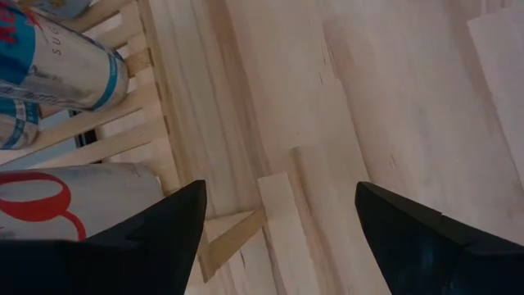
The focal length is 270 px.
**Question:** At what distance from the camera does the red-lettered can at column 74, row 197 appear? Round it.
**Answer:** 13 cm

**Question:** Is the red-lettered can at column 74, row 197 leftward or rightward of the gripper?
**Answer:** left

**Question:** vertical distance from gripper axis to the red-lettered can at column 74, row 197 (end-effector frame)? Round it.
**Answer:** down by 1 cm

